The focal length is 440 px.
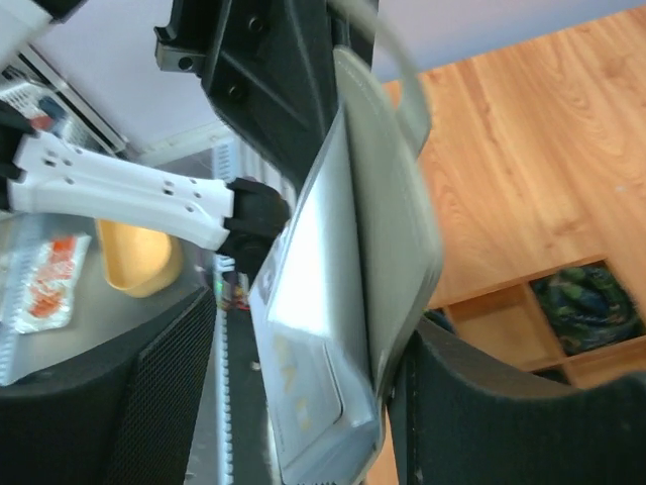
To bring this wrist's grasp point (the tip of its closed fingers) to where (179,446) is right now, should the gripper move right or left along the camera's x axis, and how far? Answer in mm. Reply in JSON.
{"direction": "left", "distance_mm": 27}

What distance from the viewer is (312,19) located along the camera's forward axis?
14.4cm

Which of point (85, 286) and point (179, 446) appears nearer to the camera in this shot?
point (179, 446)

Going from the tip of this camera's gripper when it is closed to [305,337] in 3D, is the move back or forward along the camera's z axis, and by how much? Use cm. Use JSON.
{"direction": "back", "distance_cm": 2.9}

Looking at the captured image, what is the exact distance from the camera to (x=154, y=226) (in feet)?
1.403

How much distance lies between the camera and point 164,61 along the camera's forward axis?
0.172m

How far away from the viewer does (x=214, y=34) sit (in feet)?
0.565

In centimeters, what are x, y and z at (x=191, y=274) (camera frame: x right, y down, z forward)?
(-18.8, 4.5, 61.4)

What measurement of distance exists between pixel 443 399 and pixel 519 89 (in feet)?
2.146

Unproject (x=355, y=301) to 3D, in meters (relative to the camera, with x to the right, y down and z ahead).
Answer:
(0.009, 0.016, 0.120)

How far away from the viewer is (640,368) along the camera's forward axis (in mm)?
424

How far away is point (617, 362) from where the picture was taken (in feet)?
1.408

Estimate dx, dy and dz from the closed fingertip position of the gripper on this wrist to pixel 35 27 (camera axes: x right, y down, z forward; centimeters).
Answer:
(-15.4, -14.0, 9.1)

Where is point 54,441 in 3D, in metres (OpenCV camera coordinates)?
(-0.035, 0.026, 0.056)

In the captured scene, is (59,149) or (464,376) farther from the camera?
(59,149)

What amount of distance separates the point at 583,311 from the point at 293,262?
0.381 metres

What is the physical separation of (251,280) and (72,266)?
0.317m

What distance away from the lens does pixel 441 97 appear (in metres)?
0.652

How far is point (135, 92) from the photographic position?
675 millimetres

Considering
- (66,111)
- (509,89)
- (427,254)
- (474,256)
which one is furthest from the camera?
(66,111)

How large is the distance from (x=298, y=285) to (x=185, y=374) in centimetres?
3.7

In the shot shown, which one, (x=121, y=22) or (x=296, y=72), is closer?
(x=296, y=72)

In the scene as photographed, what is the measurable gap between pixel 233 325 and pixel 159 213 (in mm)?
201

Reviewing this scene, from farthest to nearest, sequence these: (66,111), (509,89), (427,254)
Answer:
(66,111)
(509,89)
(427,254)

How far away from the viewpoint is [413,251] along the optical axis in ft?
0.310

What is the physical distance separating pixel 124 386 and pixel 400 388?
64 millimetres

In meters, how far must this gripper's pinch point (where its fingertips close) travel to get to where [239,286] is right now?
0.451
